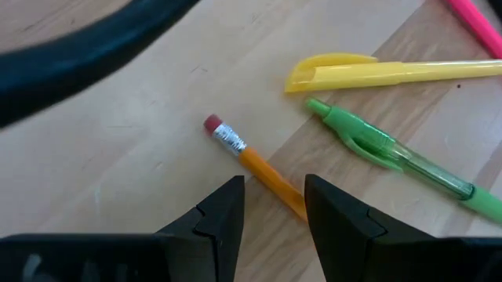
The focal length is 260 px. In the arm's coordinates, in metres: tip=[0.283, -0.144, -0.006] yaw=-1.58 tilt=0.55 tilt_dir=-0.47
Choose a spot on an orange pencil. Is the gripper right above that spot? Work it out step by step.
Orange pencil: pixel (255, 164)
Going straight down, the gripper lands at: (274, 187)
Offset right in the image ≈ -0.008 m
Offset up in the image ≈ 0.010 m
Image right, in the arm's axes = (cos(yaw), sin(yaw)) = (cos(-1.58), sin(-1.58)) = (-0.009, -1.000)
Image up, in the arm's axes = (-sin(yaw), cos(yaw)) = (1.000, -0.009)
Move = offset right · image right + offset up · image up = -0.008 · (-0.009, -1.000) + 0.010 · (1.000, -0.009) = (0.010, 0.008) m
Goal = tip + move = (0.283, -0.144) + (0.010, 0.008) = (0.293, -0.136) m
Length of the move = √(0.010² + 0.008²) = 0.013 m
Lined up (within 0.02 m)? 0.013 < 0.02, so yes
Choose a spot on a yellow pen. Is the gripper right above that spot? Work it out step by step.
Yellow pen: pixel (393, 74)
Going straight down, the gripper lands at: (274, 187)
Offset right in the image ≈ 0.060 m
Offset up in the image ≈ 0.056 m
Image right, in the arm's axes = (cos(yaw), sin(yaw)) = (cos(-1.58), sin(-1.58)) = (-0.009, -1.000)
Image up, in the arm's axes = (-sin(yaw), cos(yaw)) = (1.000, -0.009)
Move = offset right · image right + offset up · image up = 0.060 · (-0.009, -1.000) + 0.056 · (1.000, -0.009) = (0.055, -0.061) m
Goal = tip + move = (0.283, -0.144) + (0.055, -0.061) = (0.338, -0.205) m
Length of the move = √(0.055² + (-0.061)²) = 0.082 m
Lined up (within 0.02 m)? 0.082 ≥ 0.02, so no
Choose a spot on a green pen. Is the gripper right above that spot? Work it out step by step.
Green pen: pixel (393, 153)
Going straight down, the gripper lands at: (274, 187)
Offset right in the image ≈ 0.060 m
Offset up in the image ≈ 0.017 m
Image right, in the arm's axes = (cos(yaw), sin(yaw)) = (cos(-1.58), sin(-1.58)) = (-0.009, -1.000)
Image up, in the arm's axes = (-sin(yaw), cos(yaw)) = (1.000, -0.009)
Move = offset right · image right + offset up · image up = 0.060 · (-0.009, -1.000) + 0.017 · (1.000, -0.009) = (0.016, -0.060) m
Goal = tip + move = (0.283, -0.144) + (0.016, -0.060) = (0.299, -0.204) m
Length of the move = √(0.016² + (-0.060)²) = 0.062 m
Lined up (within 0.02 m)? 0.062 ≥ 0.02, so no
